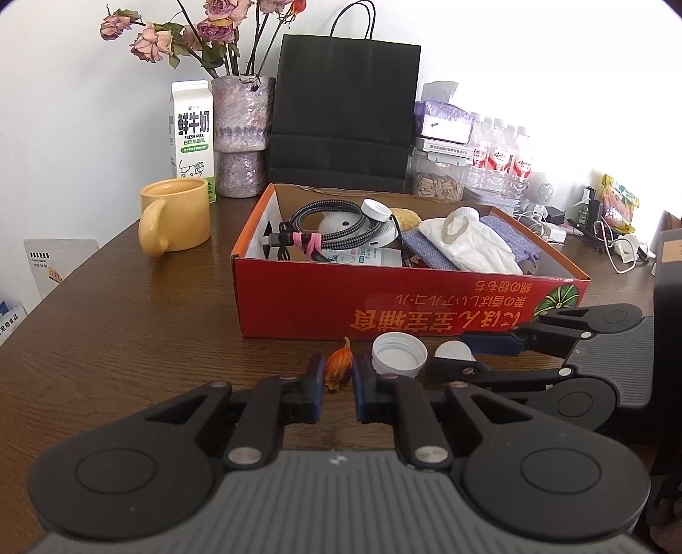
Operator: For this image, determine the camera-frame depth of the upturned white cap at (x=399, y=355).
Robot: The upturned white cap at (x=399, y=355) sits about 22.6 cm away.
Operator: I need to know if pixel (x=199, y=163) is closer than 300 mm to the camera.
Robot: no
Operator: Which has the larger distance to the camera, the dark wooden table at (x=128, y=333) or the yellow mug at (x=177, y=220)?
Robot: That's the yellow mug.
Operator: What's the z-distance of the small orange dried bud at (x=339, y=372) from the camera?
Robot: The small orange dried bud at (x=339, y=372) sits about 14.0 cm away.
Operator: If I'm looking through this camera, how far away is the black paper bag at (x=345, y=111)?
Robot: Around 51.1 cm.
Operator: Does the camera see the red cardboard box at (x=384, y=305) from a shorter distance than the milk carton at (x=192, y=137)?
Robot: yes
